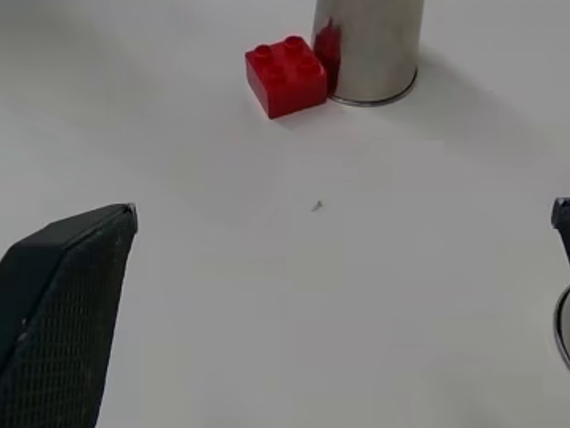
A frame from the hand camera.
The block at (x=286, y=78) is roughly 0.03 meters across.
The z-distance from the camera to the block at (x=286, y=78) is 0.29 meters.
